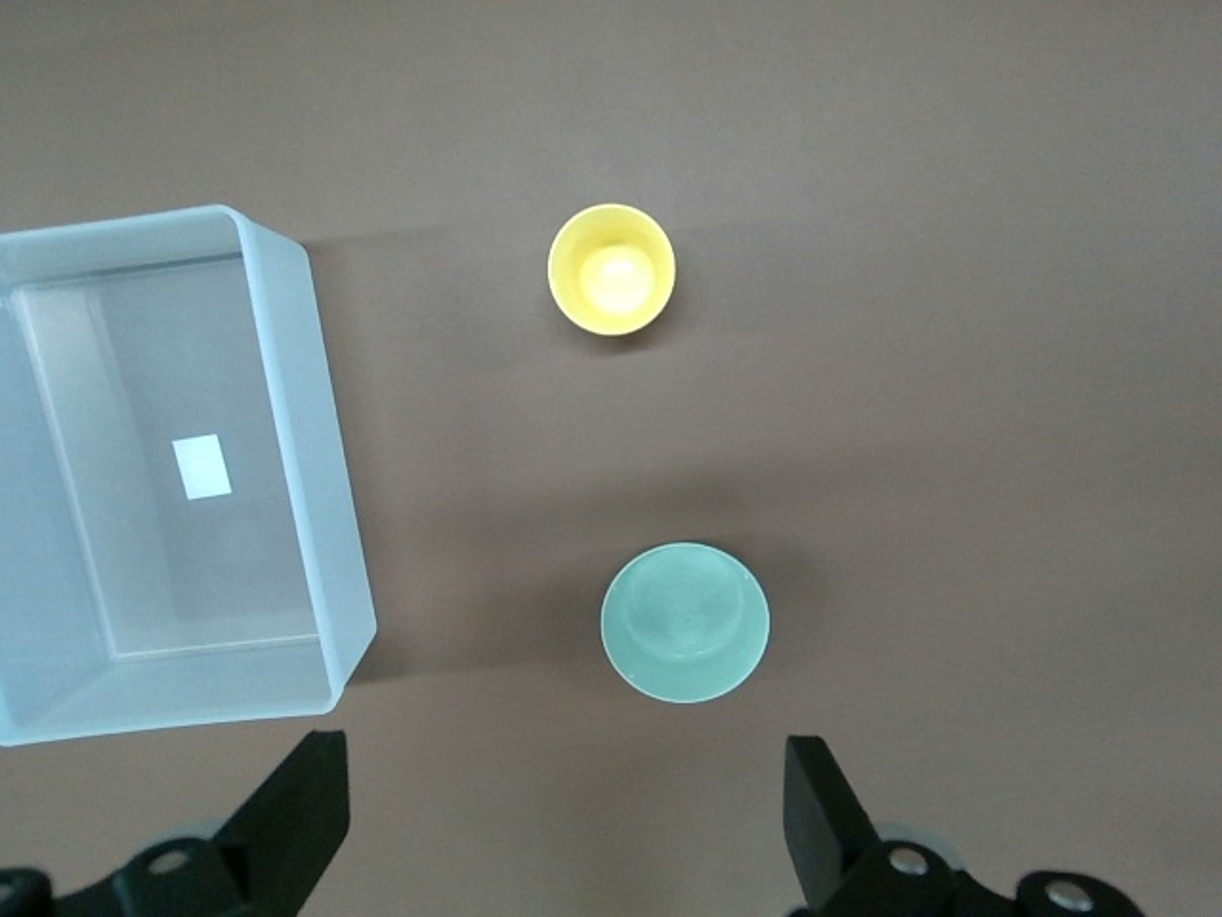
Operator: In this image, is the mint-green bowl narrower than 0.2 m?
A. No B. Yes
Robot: B. Yes
